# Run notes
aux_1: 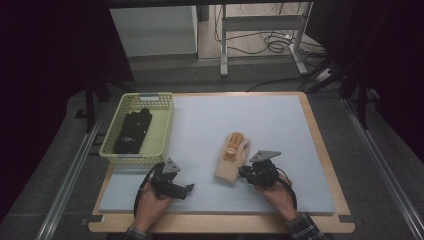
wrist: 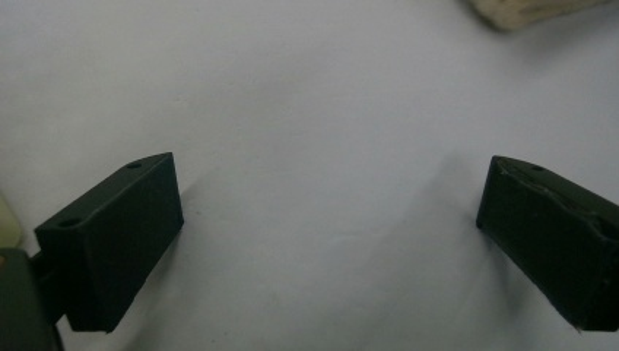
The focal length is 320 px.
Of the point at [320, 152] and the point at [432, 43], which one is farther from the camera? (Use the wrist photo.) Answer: The point at [432, 43].
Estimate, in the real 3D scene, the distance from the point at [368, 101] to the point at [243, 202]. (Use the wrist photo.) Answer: 58 mm.
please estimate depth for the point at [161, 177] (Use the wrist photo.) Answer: 78 mm.
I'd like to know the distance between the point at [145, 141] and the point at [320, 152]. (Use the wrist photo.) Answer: 60 mm.
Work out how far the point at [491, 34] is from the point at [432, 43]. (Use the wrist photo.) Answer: 27 mm.
